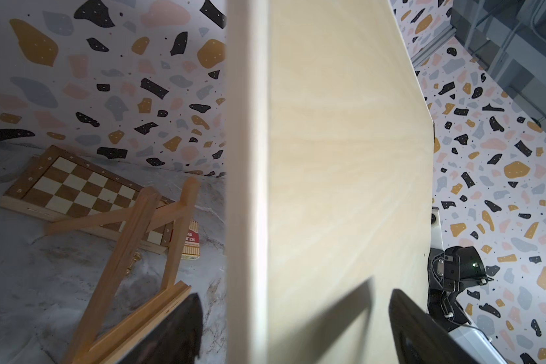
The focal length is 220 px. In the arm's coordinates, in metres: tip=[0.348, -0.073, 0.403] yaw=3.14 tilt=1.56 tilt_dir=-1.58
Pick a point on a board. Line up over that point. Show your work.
Board: pixel (330, 127)
Going straight down, the gripper lands at: (297, 302)
Gap right in the picture ≈ -0.044 m, ignoring height (the point only appears right of the landing spot because of the viewpoint)
Gap up in the picture ≈ 0.006 m
Picture right, in the arm's axes = (cos(yaw), sin(yaw)) = (cos(3.14), sin(3.14)) = (-1.000, 0.002)
Picture up, in the arm's axes = (-sin(yaw), cos(yaw)) = (-0.002, -1.000)
Move = gap right × picture right + gap up × picture up = -0.044 × (-1.000, 0.002) + 0.006 × (-0.002, -1.000) = (0.044, -0.006) m
Target = tip + move = (0.348, -0.073) + (0.044, -0.006) = (0.392, -0.079) m
Distance to move = √(0.044² + (-0.006)²) = 0.044 m
Already lined up (within 0.02 m)? 0.044 ≥ 0.02, so no
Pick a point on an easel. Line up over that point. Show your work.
Easel: pixel (89, 351)
Going straight down, the gripper lands at: (297, 302)
Gap right in the picture ≈ -0.020 m
Gap up in the picture ≈ 0.088 m, ignoring height (the point only appears below the landing spot because of the viewpoint)
Picture right, in the arm's axes = (cos(yaw), sin(yaw)) = (cos(3.14), sin(3.14)) = (-1.000, 0.002)
Picture up, in the arm's axes = (-sin(yaw), cos(yaw)) = (-0.002, -1.000)
Move = gap right × picture right + gap up × picture up = -0.020 × (-1.000, 0.002) + 0.088 × (-0.002, -1.000) = (0.020, -0.088) m
Target = tip + move = (0.348, -0.073) + (0.020, -0.088) = (0.368, -0.161) m
Distance to move = √(0.020² + (-0.088)²) = 0.090 m
Already lined up (within 0.02 m)? 0.090 ≥ 0.02, so no
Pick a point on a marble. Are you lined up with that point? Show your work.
Marble: pixel (43, 272)
Going straight down, the gripper lands at: (297, 302)
Gap right in the picture ≈ -0.128 m
Gap up in the picture ≈ 0.161 m
Picture right, in the arm's axes = (cos(yaw), sin(yaw)) = (cos(3.14), sin(3.14)) = (-1.000, 0.002)
Picture up, in the arm's axes = (-sin(yaw), cos(yaw)) = (-0.002, -1.000)
Move = gap right × picture right + gap up × picture up = -0.128 × (-1.000, 0.002) + 0.161 × (-0.002, -1.000) = (0.128, -0.161) m
Target = tip + move = (0.348, -0.073) + (0.128, -0.161) = (0.476, -0.234) m
Distance to move = √(0.128² + (-0.161)²) = 0.206 m
Lined up (within 0.02 m)? 0.206 ≥ 0.02, so no
